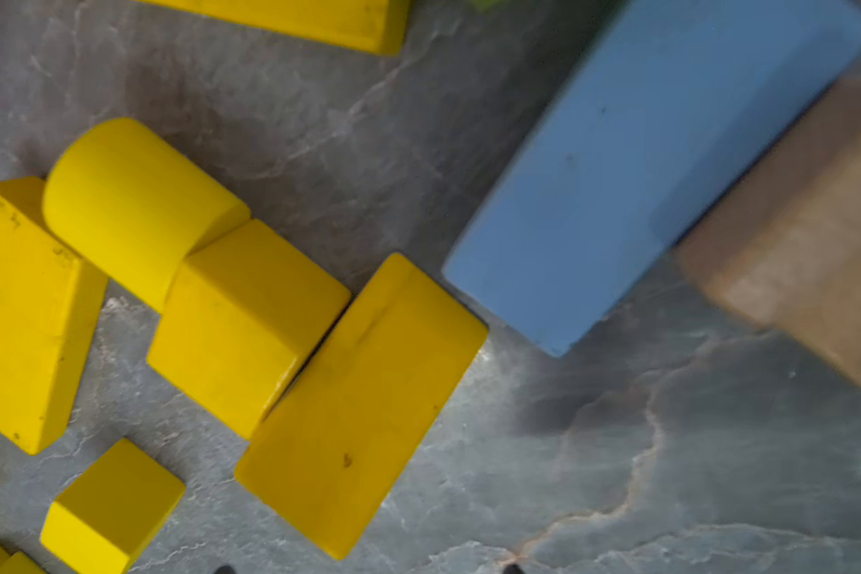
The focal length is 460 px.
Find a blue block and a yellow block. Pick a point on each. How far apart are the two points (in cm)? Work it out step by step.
Blue block: at (733, 34), depth ≈ 6.3 cm
Yellow block: at (138, 209), depth ≈ 9.2 cm
Difference across the image ≈ 9.7 cm
Depth difference = 9.2 - 6.3 = 2.9 cm
Straight-line distance = √(difference across the image² + depth difference²) = √(9.7² + 2.9²) = 10.1 cm
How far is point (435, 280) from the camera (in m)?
0.108
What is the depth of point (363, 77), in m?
0.094
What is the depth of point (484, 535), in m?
0.137
